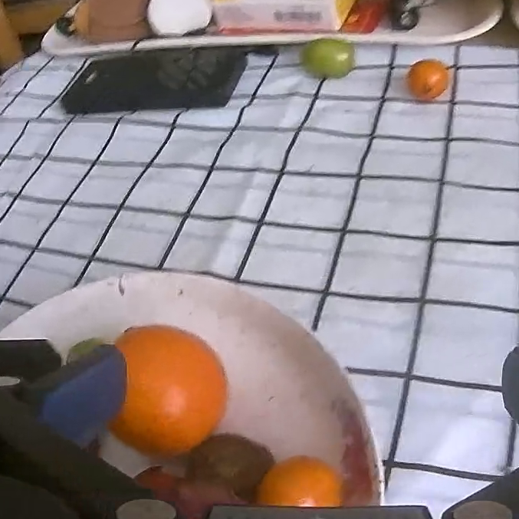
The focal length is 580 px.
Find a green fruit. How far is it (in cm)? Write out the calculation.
Position in the image: (330, 57)
Edges: (300, 58), (353, 58)
Span in pixels = 353 − 300 = 53 px
Actual span ≈ 3.8 cm
Depth = focal length × actual span / span in pixels = 580 × 3.8 / 53 = 41.6 cm
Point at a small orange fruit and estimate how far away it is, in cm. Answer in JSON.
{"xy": [428, 77], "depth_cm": 35.8}
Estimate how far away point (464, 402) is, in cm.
22.3
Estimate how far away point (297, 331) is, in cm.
22.3
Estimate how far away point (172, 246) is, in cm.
31.1
